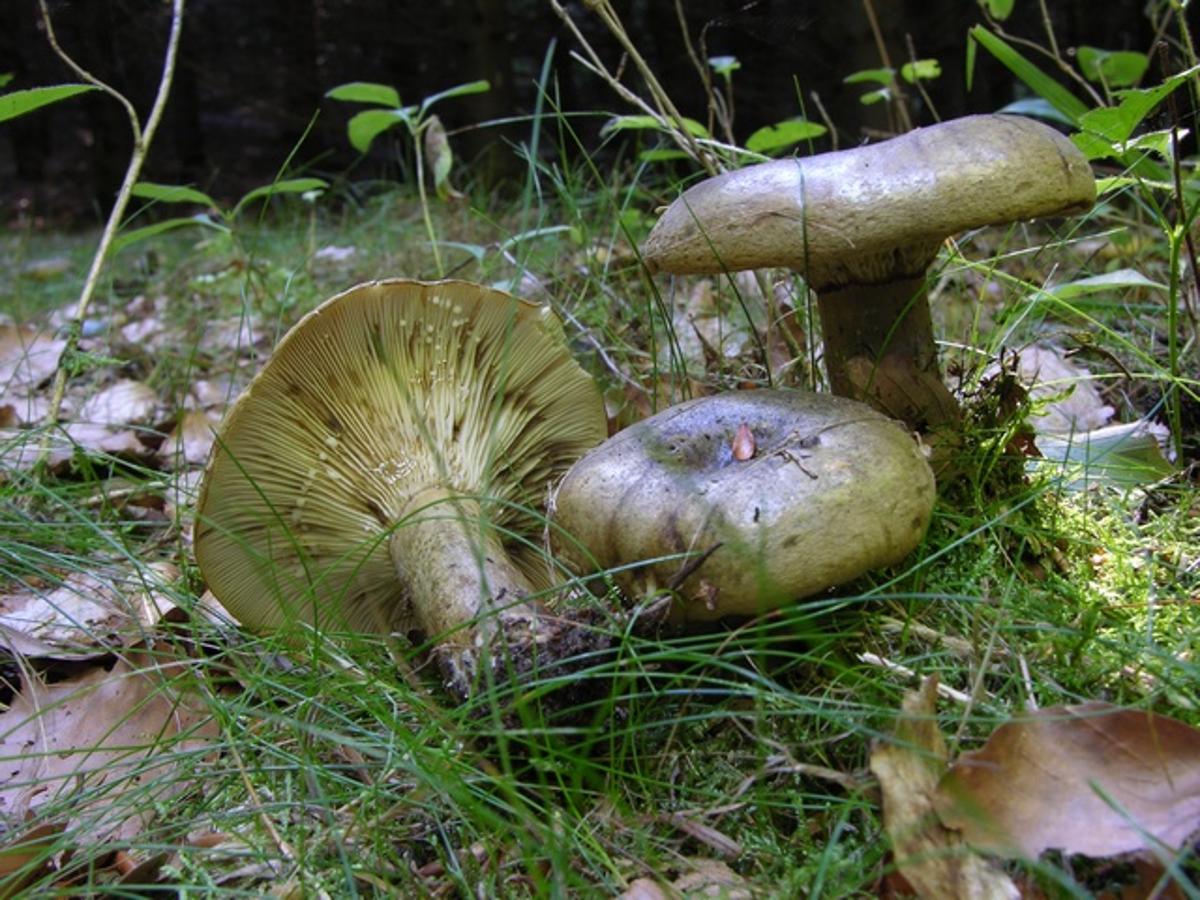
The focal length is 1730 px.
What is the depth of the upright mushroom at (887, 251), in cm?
46.5
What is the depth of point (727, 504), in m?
0.394
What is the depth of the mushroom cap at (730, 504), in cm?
41.5
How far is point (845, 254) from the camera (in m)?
0.423
